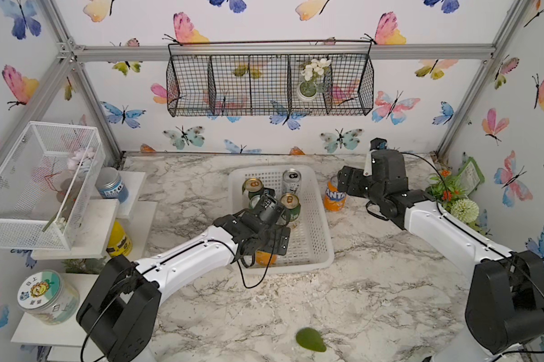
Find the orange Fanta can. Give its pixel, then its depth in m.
(334, 199), 1.023 m
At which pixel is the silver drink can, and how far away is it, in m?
(291, 177), 0.975 m
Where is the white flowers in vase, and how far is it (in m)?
(313, 72), 0.905 m
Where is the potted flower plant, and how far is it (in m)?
(443, 189), 0.920 m
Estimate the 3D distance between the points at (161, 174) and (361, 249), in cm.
70.5
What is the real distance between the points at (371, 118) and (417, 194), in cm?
53.3
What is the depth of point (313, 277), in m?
0.935
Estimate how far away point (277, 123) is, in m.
1.165
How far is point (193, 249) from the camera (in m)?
0.550
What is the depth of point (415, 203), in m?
0.635
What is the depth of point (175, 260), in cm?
51.6
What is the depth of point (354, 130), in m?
1.178
